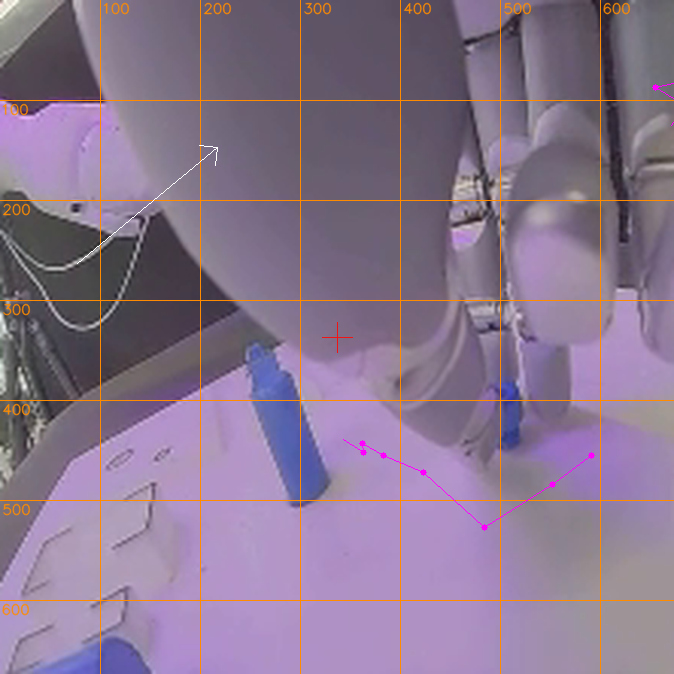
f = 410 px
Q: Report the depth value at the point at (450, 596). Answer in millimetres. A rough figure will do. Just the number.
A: 101
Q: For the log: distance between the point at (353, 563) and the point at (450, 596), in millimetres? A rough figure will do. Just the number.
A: 37
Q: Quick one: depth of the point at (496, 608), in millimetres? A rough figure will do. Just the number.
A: 92
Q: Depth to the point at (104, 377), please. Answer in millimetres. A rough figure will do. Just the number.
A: 755
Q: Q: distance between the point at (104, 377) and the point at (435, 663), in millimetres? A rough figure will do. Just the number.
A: 826
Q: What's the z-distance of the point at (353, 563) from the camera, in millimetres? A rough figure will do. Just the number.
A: 128
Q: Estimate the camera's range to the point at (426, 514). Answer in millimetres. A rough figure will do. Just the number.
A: 132
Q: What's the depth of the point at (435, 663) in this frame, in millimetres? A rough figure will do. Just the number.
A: 87
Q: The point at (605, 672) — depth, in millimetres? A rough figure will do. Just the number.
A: 65
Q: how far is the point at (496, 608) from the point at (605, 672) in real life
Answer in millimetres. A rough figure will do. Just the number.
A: 31
